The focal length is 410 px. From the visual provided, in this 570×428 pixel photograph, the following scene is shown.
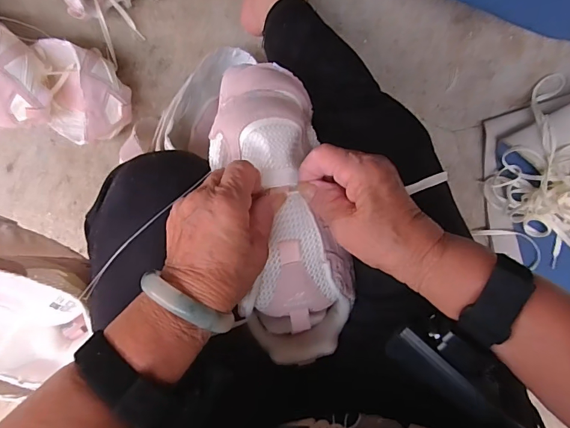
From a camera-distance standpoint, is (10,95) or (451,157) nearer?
(10,95)

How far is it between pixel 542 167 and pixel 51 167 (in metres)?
0.826

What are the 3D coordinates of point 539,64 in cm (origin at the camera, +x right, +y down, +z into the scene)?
(42.7, -25.2, 68.5)

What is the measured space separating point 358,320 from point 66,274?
252mm

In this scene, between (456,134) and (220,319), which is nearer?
(220,319)

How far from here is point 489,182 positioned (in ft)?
2.262

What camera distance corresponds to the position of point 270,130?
0.313 metres

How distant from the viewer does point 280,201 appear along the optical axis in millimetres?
312

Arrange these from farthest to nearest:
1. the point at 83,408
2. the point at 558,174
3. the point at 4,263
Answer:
1. the point at 558,174
2. the point at 4,263
3. the point at 83,408

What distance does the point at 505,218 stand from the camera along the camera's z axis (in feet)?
2.249

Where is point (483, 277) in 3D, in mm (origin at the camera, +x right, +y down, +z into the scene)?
(117, 38, 241)

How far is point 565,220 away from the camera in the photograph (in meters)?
0.667

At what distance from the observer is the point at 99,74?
60.0cm

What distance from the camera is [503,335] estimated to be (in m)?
0.242

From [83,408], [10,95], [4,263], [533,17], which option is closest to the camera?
[83,408]

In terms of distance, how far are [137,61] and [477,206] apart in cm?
62.9

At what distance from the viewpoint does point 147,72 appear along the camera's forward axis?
68.8 centimetres

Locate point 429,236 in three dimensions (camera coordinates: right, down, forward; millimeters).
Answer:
(92, 14, 260)

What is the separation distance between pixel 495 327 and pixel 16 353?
17.26 inches

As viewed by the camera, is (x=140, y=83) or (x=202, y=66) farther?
(x=140, y=83)

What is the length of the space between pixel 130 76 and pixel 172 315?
22.28 inches

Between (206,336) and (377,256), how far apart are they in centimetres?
12.1

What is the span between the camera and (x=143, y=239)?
1.021 ft
